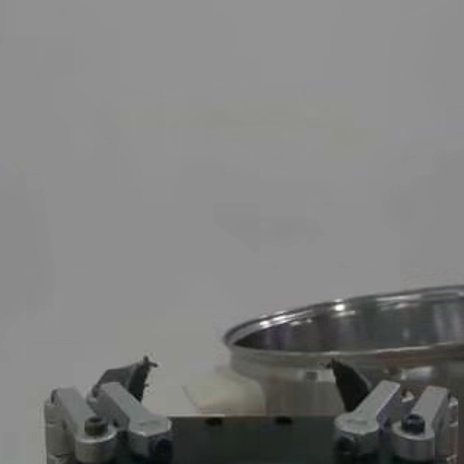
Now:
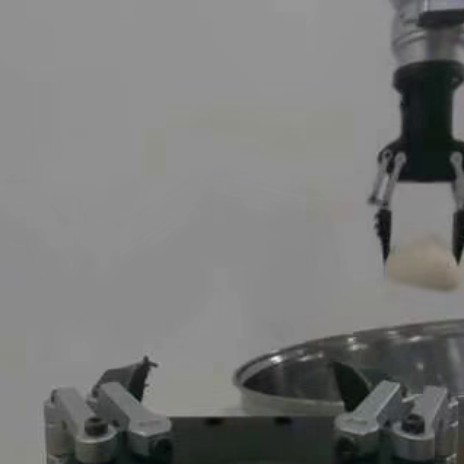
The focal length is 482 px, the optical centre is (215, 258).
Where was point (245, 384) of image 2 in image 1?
[235, 343]
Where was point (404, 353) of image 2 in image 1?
[392, 317]
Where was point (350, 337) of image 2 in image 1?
[339, 304]
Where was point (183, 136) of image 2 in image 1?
[174, 106]
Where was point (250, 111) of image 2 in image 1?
[242, 82]
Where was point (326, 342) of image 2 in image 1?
[314, 308]
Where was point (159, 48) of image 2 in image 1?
[150, 16]
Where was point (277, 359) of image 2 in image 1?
[266, 324]
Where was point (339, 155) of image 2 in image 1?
[330, 127]
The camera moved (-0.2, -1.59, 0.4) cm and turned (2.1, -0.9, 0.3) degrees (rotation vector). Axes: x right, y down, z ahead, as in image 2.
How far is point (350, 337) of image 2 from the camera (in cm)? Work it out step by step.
Match in image 1: (339, 304)
Lens distortion: small
Without the rotation = (339, 304) rotated by (-2.1, 0.9, -0.3) degrees = (348, 321)
Disparity in y = 321 - 337 = -16 px
Pixels from centre = 321 - 258 = 63 px
Depth = (focal length × move down - pixels from centre × move ahead) / disparity = (482 × (-1.59) - 63 × 0.4) / (-16) = (-766.38 - 25.2) / (-16) = -791.58 / (-16) = 49.5 cm
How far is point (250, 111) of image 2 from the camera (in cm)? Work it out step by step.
Match in image 1: (242, 82)
Lens distortion: small
Without the rotation = (242, 82) rotated by (-2.1, 0.9, -0.3) degrees = (248, 101)
Disparity in y = 101 - 111 = -10 px
Pixels from centre = 101 - 258 = -157 px
Depth = (focal length × move down - pixels from centre × move ahead) / disparity = (482 × (-1.59) - (-157) × 0.4) / (-10) = (-766.38 - (-62.8)) / (-10) = -703.58 / (-10) = 70.4 cm
